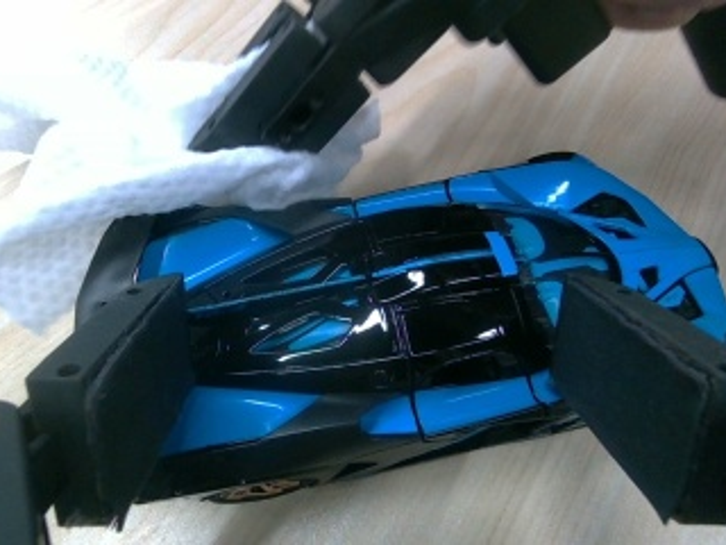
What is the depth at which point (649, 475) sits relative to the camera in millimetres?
70

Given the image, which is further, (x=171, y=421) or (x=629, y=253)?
(x=629, y=253)

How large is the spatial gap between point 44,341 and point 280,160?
0.081m

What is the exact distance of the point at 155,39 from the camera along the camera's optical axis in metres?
0.198

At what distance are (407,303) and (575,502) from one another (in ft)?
0.197

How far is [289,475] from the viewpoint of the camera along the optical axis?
9.0 centimetres

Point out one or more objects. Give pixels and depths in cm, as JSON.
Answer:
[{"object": "wipe", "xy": [71, 171], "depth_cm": 10.1}]

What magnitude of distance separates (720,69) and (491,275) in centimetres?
8.4

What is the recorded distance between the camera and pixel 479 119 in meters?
0.179

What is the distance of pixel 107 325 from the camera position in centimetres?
6.3

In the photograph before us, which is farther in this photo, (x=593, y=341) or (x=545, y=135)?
(x=545, y=135)

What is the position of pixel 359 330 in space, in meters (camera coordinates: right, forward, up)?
(-0.001, 0.098, -0.012)

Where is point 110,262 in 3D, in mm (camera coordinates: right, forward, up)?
(-52, 98, 2)

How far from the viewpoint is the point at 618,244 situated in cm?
11.8

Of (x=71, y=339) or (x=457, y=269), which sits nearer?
(x=71, y=339)

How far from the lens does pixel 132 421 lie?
0.198ft

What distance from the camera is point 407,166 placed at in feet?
0.540

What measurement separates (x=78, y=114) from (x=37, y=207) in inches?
0.97
